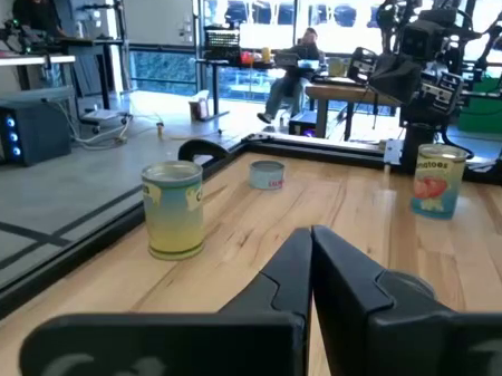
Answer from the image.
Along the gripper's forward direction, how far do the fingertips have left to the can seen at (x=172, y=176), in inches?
Approximately 10.9 in

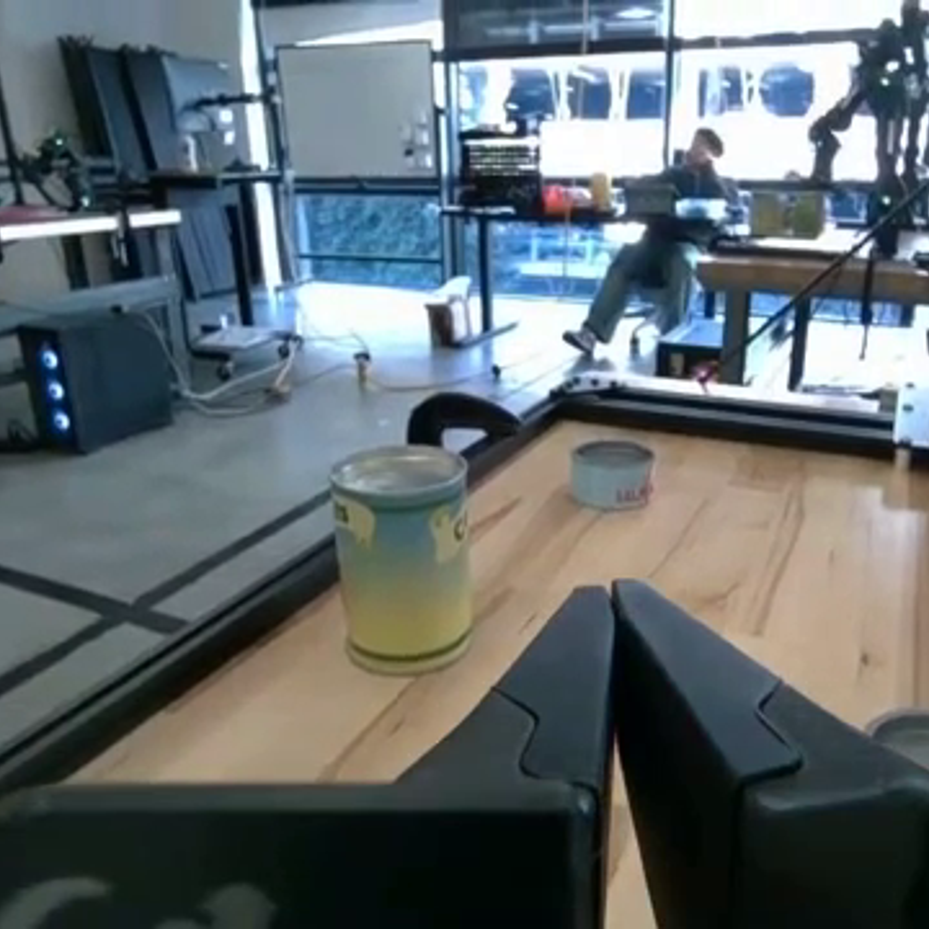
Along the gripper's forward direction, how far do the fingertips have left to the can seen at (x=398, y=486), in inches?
Approximately 10.8 in

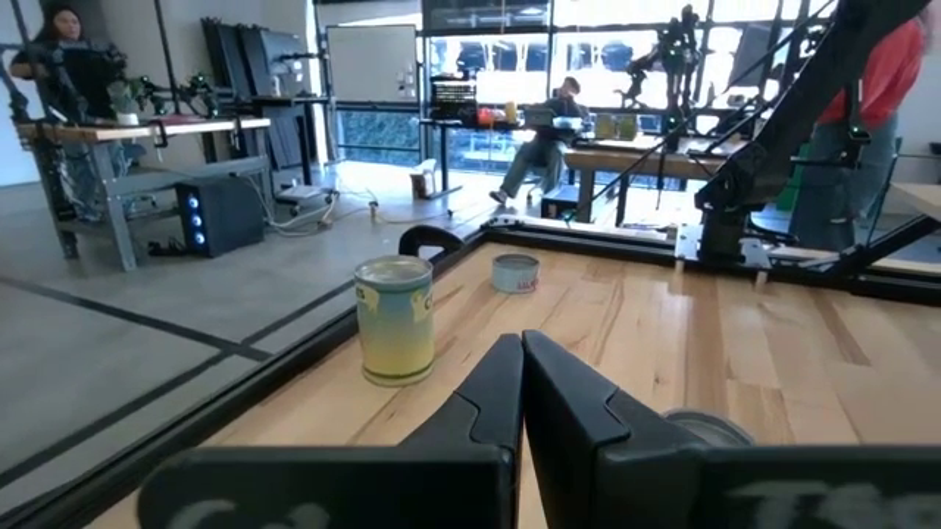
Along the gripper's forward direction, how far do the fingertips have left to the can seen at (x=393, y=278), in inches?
Approximately 10.7 in

